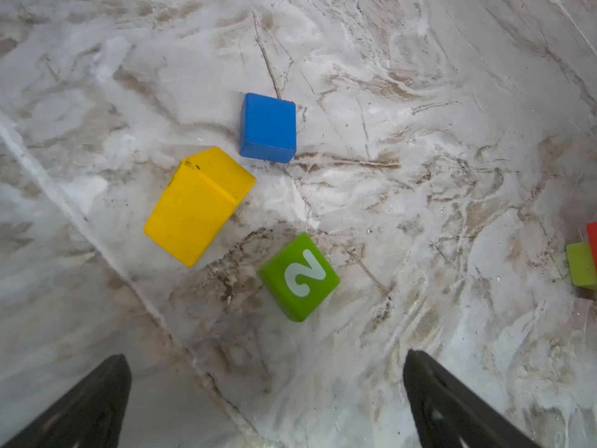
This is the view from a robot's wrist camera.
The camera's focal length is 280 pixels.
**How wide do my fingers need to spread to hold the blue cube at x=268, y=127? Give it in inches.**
1.2

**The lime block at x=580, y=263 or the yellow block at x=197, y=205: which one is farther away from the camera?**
lime block

